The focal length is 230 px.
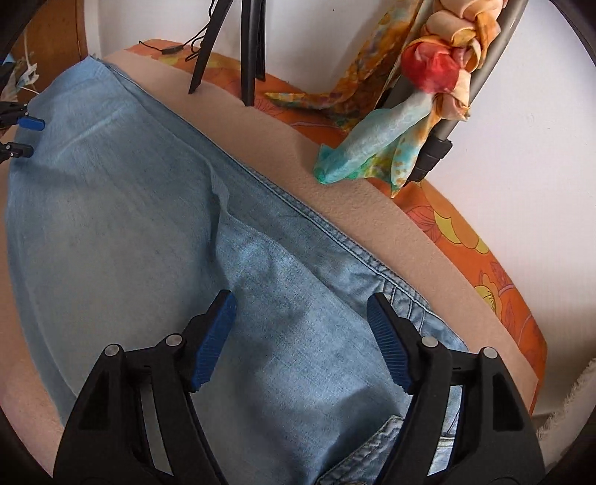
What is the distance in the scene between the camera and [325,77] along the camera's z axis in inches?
9.67

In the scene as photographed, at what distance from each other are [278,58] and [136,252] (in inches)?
12.18

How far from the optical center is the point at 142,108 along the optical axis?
0.188 m

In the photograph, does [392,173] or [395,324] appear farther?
[392,173]

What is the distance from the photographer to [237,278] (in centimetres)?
13.5

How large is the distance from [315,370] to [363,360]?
32 mm

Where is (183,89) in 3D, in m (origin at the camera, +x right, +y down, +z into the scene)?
(-0.149, -0.190, 0.225)

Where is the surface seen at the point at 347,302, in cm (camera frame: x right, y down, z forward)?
(3.2, 4.2, 14.3)

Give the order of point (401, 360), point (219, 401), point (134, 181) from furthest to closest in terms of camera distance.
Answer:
point (134, 181) → point (219, 401) → point (401, 360)

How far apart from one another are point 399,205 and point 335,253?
0.102 m

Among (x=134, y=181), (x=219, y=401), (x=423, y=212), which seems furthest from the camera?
(x=423, y=212)

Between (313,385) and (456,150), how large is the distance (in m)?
0.264

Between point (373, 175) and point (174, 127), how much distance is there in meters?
0.200

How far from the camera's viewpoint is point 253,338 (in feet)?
0.387

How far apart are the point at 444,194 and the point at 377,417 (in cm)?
25.6

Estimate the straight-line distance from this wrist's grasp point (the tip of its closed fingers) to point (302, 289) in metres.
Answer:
0.006

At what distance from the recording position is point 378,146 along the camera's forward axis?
5.68 inches

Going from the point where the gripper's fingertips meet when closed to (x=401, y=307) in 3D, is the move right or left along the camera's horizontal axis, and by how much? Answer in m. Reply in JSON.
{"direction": "right", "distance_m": 0.072}

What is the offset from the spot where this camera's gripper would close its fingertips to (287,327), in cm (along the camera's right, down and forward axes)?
(-0.8, 1.4, -0.7)

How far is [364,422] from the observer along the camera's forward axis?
10.9 cm

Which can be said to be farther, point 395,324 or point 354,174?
point 354,174

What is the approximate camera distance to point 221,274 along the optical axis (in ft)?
0.447

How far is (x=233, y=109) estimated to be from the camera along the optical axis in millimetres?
220

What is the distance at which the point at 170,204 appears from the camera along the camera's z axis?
0.494 feet

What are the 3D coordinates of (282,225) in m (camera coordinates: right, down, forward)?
(-0.011, -0.007, 0.160)

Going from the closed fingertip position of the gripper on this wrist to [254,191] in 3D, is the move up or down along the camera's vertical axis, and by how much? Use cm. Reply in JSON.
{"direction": "up", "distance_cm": 7.0}

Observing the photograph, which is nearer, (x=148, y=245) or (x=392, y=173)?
(x=148, y=245)
